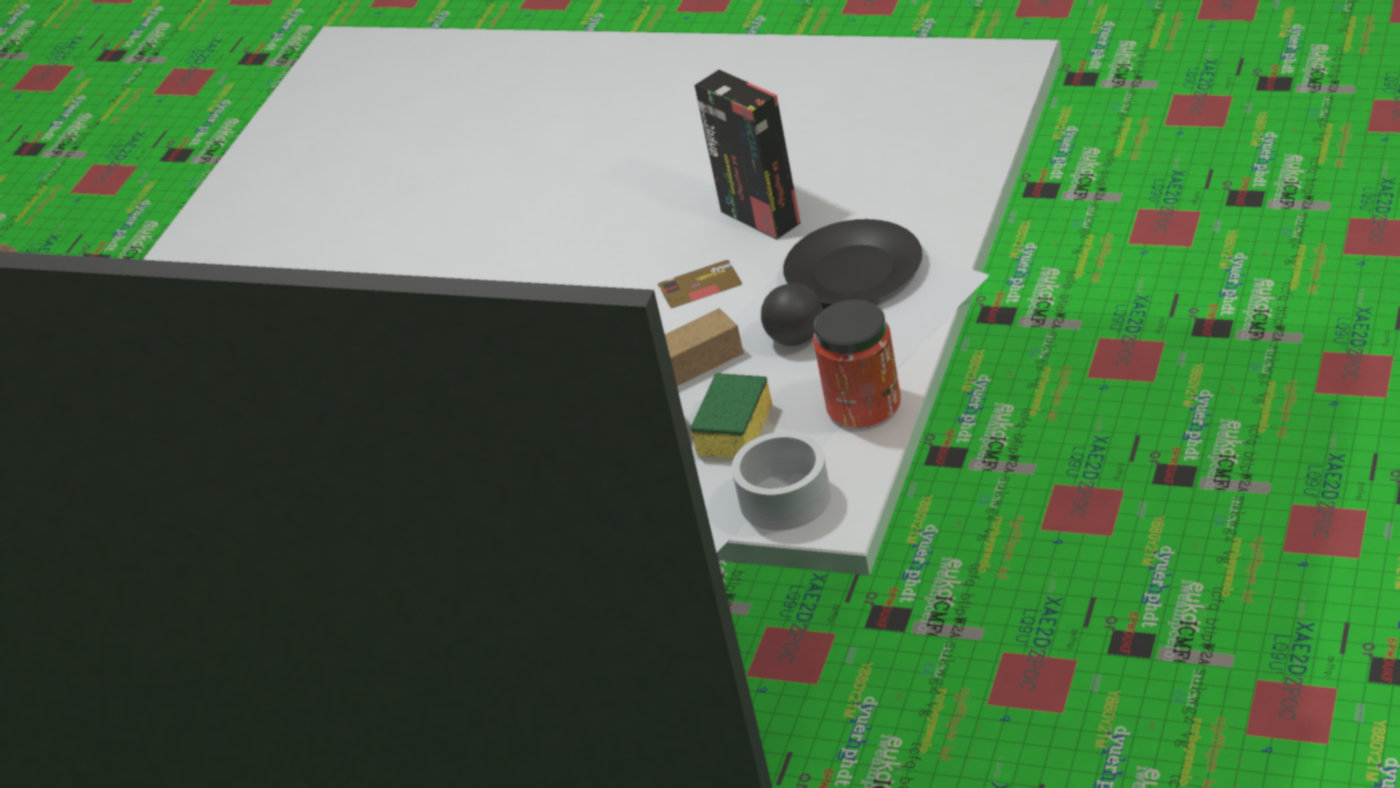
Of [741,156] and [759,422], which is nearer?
[759,422]

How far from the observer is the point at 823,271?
2666mm

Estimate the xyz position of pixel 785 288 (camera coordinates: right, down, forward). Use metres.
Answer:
(0.090, -0.111, 2.549)

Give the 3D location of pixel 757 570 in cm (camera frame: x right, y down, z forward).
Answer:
(8.0, 24.5, 334.6)

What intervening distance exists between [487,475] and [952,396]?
176.3 centimetres

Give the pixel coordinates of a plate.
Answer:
[854,260]

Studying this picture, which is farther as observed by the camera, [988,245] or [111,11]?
[111,11]

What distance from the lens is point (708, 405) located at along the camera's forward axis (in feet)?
8.090

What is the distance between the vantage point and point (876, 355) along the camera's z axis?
7.872 feet

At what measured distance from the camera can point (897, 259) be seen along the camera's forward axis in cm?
265.4

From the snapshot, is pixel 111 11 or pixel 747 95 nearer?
pixel 747 95

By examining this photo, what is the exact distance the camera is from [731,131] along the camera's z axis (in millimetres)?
2679

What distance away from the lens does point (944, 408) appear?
354.1cm

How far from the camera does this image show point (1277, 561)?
318.4 centimetres

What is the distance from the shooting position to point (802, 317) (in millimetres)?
2536

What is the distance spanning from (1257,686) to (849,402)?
0.883 m

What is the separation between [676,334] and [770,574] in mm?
840

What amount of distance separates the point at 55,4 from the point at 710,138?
2.737 metres
